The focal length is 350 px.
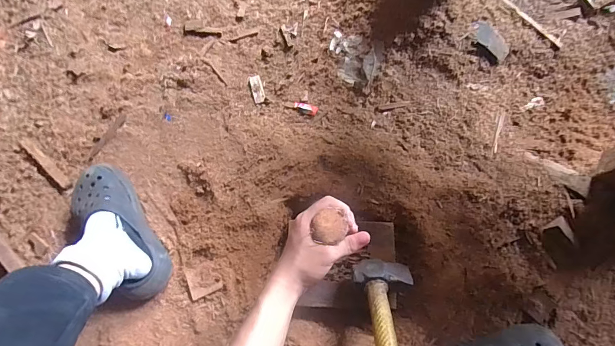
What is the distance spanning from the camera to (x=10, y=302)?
0.39m

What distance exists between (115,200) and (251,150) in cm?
25.0

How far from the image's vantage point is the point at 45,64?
765mm

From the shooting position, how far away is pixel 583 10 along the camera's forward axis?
29.17 inches

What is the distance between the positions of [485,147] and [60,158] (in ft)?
2.73

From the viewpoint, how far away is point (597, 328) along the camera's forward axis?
22.43 inches

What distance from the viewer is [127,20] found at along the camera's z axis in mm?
793

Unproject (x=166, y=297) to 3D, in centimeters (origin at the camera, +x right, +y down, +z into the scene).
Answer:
(-24.7, 21.8, 61.8)

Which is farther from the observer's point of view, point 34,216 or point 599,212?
point 34,216

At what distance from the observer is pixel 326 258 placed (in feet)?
1.29

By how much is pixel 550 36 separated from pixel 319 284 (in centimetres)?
67.5

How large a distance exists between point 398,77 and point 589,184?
379 mm

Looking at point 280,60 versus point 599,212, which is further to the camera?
point 280,60

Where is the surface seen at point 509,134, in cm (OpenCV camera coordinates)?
(38.8, -7.4, 67.7)

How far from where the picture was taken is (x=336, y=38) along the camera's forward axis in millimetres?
732

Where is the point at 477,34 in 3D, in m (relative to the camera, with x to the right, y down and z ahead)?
(0.331, -0.270, 0.689)

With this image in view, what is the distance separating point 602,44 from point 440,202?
1.696 ft

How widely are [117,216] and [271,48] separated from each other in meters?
0.45

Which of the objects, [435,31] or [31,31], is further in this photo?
[31,31]

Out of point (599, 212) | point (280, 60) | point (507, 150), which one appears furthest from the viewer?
point (280, 60)

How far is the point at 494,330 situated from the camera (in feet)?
1.89

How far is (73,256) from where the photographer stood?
19.52 inches

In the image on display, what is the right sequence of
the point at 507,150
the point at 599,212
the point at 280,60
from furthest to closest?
the point at 280,60 → the point at 507,150 → the point at 599,212
